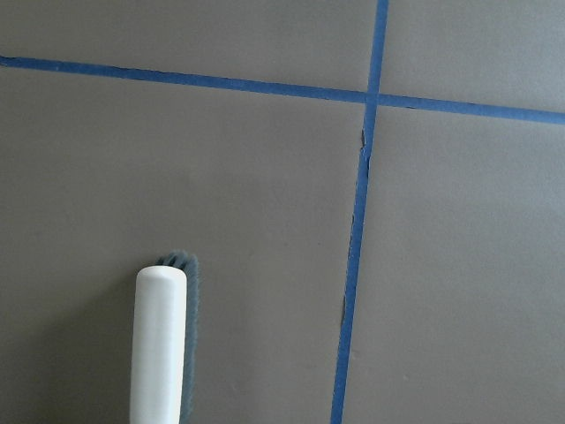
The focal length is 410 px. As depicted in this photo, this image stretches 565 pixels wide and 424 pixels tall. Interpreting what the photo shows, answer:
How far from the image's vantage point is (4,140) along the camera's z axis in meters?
0.373

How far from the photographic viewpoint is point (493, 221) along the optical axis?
14.32 inches

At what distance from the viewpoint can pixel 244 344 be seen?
368mm

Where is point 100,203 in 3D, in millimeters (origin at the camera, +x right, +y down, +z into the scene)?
(-167, -6, 371)

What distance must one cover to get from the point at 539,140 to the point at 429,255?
14.2cm

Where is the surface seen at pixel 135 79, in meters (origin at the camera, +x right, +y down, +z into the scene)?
(-0.135, -0.119, 0.371)

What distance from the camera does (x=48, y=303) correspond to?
1.220ft

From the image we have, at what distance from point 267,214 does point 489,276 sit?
0.676 feet

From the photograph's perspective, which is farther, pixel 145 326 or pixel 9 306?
pixel 9 306

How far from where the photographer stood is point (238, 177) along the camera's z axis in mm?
369

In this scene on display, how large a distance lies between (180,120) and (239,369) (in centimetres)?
23.1

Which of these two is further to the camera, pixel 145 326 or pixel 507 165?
pixel 507 165

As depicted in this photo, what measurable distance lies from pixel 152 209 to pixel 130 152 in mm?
56

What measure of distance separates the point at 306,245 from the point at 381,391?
0.147 m

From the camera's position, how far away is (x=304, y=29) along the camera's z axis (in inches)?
14.48

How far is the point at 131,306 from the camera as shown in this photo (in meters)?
0.371

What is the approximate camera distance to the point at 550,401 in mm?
361

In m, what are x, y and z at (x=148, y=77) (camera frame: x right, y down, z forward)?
(-0.122, -0.121, 0.371)

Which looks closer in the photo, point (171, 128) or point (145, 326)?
point (145, 326)

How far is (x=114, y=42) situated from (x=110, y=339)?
27.0 centimetres

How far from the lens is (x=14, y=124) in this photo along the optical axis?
1.225 feet
